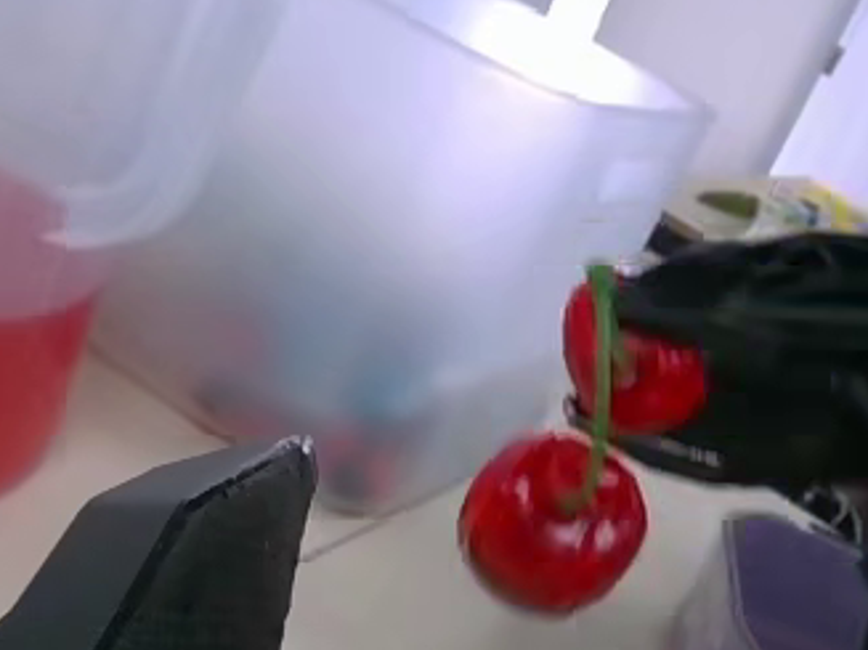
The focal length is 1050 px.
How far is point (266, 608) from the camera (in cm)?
8.5
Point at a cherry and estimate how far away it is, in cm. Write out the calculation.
Position in the image: (550, 539)
Endpoints: (479, 477), (623, 572)
Size in pixels = sqrt((623 - 479)^2 + (572 - 477)^2) = 173 px
Actual size ≈ 2.5 cm
Depth = focal length * actual size / size in pixels = 1050 * 2.5 / 173 = 15.2 cm
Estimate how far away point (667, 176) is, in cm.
57.9
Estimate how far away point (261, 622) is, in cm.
8.4
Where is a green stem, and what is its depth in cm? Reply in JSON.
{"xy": [603, 279], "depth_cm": 17.1}
